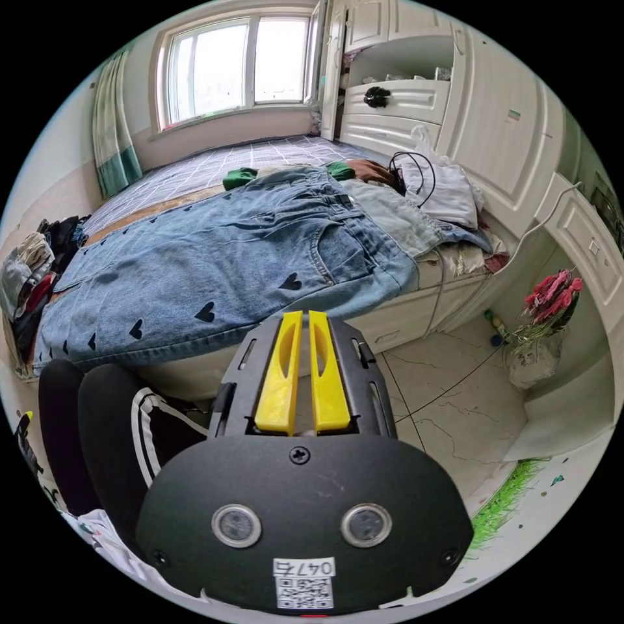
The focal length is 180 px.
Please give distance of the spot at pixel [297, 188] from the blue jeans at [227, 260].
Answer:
31.0 cm
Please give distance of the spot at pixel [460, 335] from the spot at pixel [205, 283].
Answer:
138.0 cm
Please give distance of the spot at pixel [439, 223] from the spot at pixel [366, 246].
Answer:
35.5 cm
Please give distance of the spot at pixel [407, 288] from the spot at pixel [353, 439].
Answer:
28.9 cm
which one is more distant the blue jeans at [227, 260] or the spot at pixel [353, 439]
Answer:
the blue jeans at [227, 260]
